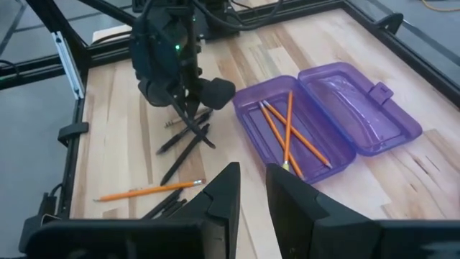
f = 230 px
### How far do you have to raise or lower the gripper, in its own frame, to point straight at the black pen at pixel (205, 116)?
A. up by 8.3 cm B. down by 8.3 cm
B.

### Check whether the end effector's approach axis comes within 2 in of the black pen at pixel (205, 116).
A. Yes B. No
B.

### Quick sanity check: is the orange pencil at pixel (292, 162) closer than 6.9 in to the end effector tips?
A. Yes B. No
B.

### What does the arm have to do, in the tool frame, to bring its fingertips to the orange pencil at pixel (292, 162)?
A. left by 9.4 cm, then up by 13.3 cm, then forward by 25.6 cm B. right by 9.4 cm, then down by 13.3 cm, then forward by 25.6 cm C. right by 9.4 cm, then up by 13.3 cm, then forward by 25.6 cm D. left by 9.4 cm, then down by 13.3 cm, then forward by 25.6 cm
B.

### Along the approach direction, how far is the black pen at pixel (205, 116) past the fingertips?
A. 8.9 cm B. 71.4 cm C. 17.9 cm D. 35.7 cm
D.

